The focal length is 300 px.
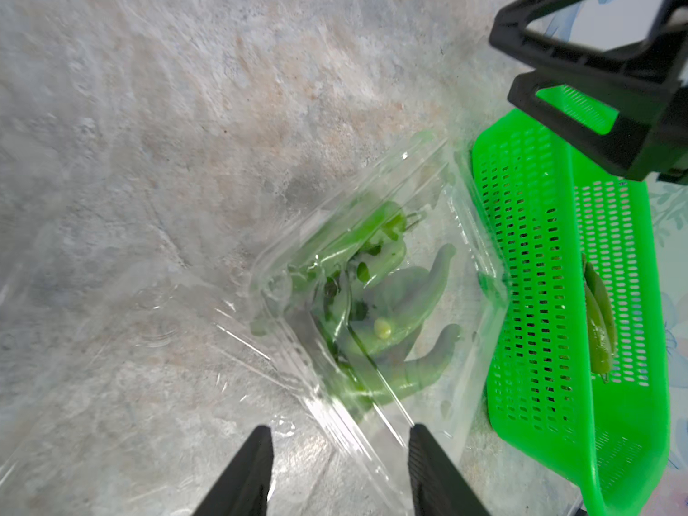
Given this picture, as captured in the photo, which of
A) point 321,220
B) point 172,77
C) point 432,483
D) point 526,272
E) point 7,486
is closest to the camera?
point 432,483

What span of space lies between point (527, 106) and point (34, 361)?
0.29m

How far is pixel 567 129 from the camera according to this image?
186 mm

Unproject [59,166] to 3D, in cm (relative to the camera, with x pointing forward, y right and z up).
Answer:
(13.6, -12.7, 3.8)

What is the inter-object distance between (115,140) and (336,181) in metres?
0.13

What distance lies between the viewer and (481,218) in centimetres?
31.4

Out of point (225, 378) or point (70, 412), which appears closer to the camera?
point (70, 412)

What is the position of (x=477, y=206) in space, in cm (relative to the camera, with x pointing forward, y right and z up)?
(32.2, 14.0, 5.0)

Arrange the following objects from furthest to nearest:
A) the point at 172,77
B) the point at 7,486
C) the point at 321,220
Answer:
1. the point at 321,220
2. the point at 172,77
3. the point at 7,486

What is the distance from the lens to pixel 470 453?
11.22 inches

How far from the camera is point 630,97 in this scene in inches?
4.72

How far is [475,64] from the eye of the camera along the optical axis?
364 millimetres

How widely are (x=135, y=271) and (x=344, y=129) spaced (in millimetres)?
167

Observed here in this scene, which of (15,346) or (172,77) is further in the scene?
(172,77)

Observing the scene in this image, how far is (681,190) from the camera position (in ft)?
1.48

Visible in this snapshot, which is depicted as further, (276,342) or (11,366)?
(276,342)

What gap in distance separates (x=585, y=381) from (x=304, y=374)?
0.20 m

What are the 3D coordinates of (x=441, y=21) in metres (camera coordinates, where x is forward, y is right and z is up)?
(0.331, 0.105, 0.238)

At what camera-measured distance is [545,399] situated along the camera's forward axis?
244 mm

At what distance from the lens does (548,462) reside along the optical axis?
244 mm

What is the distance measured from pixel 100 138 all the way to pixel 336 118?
148 millimetres

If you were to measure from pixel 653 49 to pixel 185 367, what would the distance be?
23.9 centimetres

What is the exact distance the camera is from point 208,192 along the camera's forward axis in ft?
0.56
